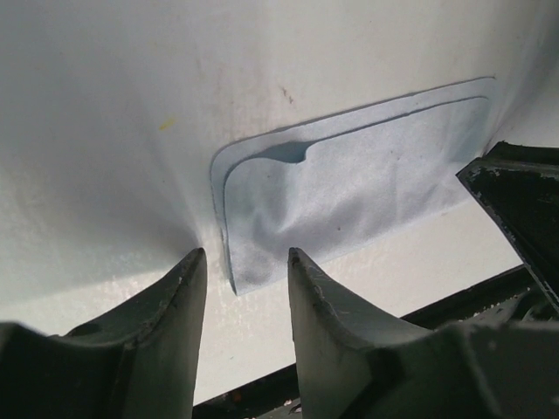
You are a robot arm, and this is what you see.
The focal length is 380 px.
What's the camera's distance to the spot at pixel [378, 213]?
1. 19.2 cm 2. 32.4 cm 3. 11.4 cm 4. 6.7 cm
1
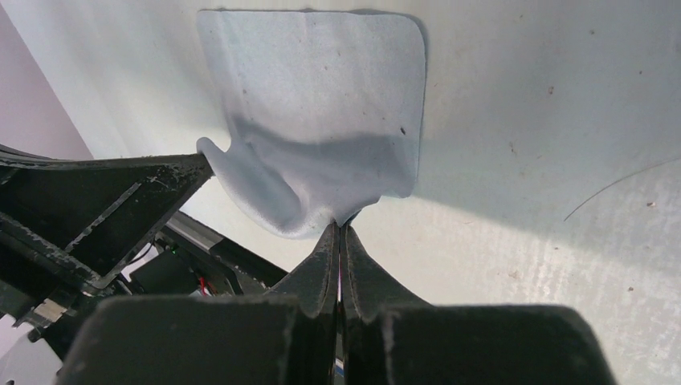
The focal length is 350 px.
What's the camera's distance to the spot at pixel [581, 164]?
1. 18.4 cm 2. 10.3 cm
2
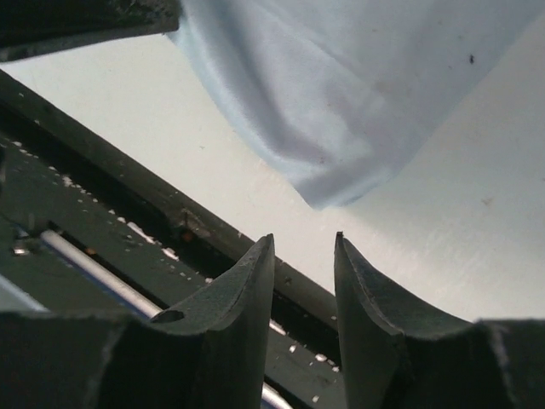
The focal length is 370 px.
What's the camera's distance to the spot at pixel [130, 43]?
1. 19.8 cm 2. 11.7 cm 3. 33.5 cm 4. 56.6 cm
1
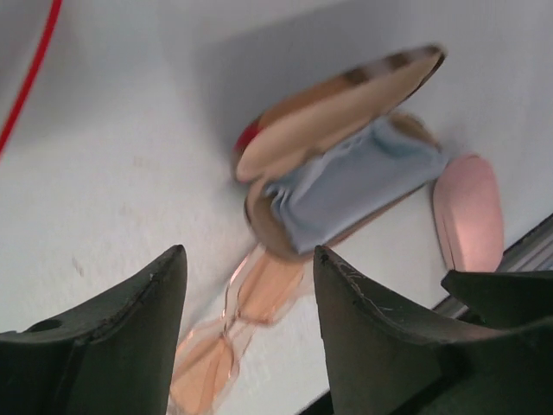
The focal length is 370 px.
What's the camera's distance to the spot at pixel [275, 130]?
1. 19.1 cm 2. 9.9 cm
1
